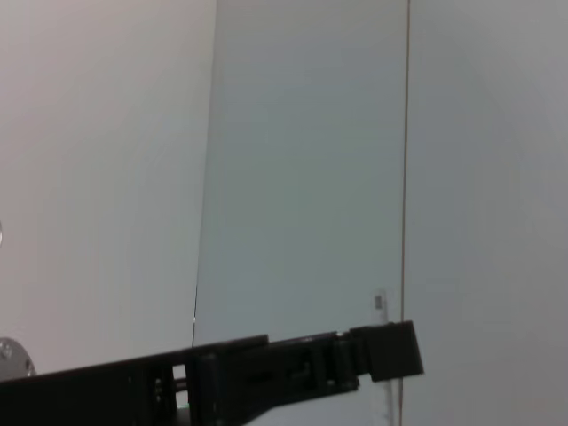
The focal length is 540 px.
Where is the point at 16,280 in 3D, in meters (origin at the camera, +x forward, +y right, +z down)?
(0.670, -0.337, 0.082)

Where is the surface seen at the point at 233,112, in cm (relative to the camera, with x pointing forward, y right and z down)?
(79.7, -8.3, -15.1)

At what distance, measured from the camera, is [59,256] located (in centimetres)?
70.3

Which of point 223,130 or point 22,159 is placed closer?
point 22,159

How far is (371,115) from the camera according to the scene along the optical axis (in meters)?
0.569

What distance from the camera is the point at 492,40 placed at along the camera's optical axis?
46.7 centimetres

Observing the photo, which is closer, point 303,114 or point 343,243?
point 343,243

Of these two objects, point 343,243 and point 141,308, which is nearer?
point 343,243

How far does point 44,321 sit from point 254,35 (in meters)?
0.480

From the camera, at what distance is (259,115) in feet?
2.428

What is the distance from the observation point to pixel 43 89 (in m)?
0.702

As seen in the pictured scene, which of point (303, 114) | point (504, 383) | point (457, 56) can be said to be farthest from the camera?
point (303, 114)

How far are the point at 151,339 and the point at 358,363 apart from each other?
2.206ft

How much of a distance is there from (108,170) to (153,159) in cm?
6.8

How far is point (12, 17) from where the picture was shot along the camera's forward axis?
0.682 m

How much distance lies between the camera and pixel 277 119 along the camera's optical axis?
0.706 meters

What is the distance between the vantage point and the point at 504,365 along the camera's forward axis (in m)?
0.420

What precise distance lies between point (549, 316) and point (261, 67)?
1.659ft

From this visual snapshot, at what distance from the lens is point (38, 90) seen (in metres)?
0.698

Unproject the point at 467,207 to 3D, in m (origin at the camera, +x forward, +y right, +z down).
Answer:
(0.463, 0.152, -0.006)

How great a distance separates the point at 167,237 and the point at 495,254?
50.0 cm

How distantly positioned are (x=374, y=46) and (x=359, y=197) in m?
0.163

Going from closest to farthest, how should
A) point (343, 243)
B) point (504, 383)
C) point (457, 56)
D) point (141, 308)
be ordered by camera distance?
1. point (504, 383)
2. point (457, 56)
3. point (343, 243)
4. point (141, 308)
